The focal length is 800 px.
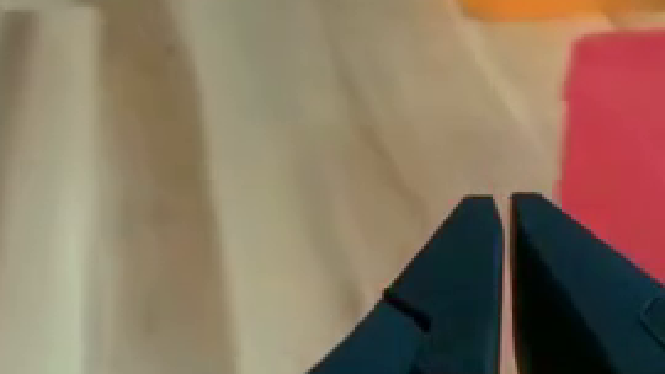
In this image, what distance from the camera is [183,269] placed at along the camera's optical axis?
0.287m

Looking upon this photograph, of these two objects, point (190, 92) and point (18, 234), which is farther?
point (190, 92)

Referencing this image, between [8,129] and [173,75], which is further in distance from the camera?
[173,75]

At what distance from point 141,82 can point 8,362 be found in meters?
0.144

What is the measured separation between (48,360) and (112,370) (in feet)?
0.064

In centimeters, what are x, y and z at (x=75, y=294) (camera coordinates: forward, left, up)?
(27.8, 8.2, -3.4)

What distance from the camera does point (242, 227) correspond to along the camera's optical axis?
11.90 inches

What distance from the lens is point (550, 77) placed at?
1.262 ft

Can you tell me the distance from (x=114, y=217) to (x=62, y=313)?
0.043 m

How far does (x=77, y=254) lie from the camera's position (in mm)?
289

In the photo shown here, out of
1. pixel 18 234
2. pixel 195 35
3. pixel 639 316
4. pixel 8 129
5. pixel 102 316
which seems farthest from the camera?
pixel 195 35

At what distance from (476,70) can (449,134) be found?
0.053 m

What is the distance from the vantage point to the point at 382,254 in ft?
0.971

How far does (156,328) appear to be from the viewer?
0.881 feet

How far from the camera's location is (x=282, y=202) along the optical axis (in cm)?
31.3

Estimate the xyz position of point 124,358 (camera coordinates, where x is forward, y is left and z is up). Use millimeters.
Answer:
(261, 62, -51)

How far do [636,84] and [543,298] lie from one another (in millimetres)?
264

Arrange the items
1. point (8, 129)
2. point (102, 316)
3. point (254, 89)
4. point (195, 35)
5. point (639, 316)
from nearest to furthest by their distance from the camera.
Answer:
1. point (639, 316)
2. point (102, 316)
3. point (8, 129)
4. point (254, 89)
5. point (195, 35)

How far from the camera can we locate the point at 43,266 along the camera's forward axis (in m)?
0.285

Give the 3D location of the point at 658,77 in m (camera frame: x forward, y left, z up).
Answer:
(0.316, -0.135, 0.045)

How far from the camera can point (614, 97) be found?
12.49 inches

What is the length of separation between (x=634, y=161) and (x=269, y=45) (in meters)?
0.199

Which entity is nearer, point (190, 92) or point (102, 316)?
point (102, 316)
